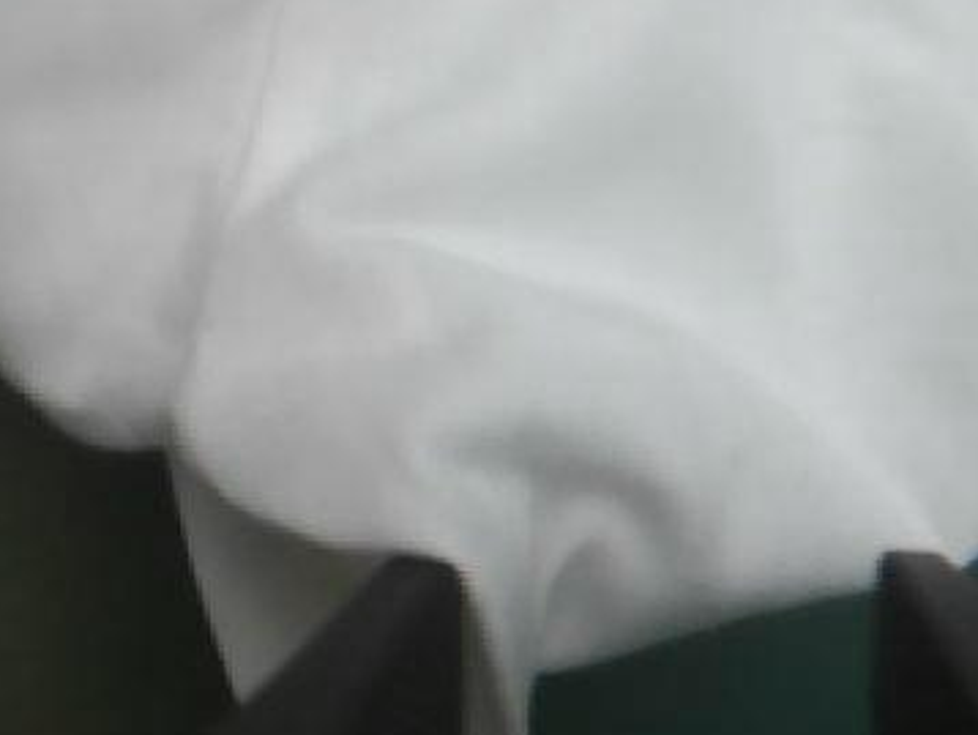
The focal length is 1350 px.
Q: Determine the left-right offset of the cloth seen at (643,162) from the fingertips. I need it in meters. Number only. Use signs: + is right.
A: -0.004
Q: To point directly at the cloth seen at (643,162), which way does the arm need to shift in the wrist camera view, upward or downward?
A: up
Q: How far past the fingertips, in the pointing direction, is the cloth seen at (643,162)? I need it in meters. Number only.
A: 0.053
